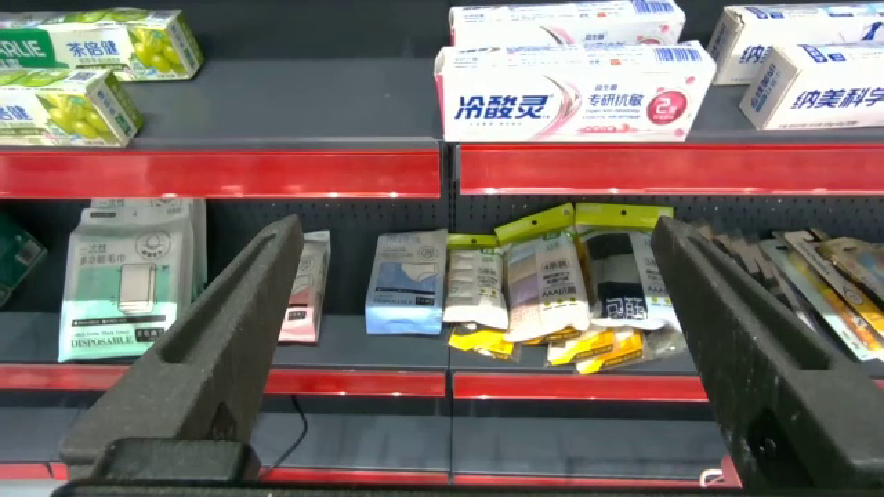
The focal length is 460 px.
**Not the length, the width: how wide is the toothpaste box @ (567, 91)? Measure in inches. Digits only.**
2.6

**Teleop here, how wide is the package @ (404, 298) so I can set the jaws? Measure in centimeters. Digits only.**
11.4

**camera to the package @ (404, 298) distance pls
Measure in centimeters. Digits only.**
71.1

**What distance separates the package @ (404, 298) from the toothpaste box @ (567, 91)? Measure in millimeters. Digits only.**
458

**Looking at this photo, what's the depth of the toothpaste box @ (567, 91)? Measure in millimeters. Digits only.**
319

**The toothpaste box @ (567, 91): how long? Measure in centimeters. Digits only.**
18.7

